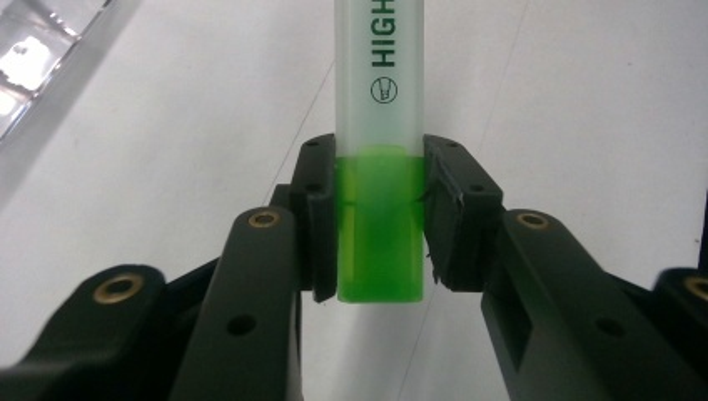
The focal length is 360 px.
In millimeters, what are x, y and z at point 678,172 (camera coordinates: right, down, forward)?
(162, -14, 180)

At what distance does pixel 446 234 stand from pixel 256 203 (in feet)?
0.395

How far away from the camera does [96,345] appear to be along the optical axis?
5.1 centimetres

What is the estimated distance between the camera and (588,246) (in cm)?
17.0

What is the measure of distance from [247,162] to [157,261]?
65 mm

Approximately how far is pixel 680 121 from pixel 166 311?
0.247 m

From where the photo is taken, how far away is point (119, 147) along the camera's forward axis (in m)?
0.195

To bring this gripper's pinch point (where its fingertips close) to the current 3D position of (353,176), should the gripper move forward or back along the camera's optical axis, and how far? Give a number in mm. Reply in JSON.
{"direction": "back", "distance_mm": 18}

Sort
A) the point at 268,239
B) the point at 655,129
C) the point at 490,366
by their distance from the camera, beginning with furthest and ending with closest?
the point at 655,129 > the point at 490,366 > the point at 268,239

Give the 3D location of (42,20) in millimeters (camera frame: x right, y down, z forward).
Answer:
(-171, -98, 197)

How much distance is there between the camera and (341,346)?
160 millimetres

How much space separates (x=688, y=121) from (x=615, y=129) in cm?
3.9

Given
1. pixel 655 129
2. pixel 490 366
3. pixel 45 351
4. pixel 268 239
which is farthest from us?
pixel 655 129

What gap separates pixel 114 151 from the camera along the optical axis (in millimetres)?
194

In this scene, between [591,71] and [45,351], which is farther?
[591,71]

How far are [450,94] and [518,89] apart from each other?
38mm

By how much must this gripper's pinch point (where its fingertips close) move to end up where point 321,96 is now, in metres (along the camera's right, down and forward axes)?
(-0.023, -0.053, 0.091)

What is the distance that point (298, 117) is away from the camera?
0.641 ft

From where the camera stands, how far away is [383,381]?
0.155 m

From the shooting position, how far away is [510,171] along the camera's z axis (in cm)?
18.2

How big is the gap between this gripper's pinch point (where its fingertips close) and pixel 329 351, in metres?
0.089

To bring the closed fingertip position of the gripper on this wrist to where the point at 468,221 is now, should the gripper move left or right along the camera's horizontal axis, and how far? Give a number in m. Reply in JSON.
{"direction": "right", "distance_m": 0.020}

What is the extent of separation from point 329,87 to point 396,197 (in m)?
0.129

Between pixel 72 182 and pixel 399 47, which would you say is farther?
pixel 72 182

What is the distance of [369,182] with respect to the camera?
90mm

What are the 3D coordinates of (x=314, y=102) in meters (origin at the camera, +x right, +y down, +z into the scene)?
(-0.022, -0.053, 0.198)

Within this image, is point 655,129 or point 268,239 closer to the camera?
point 268,239
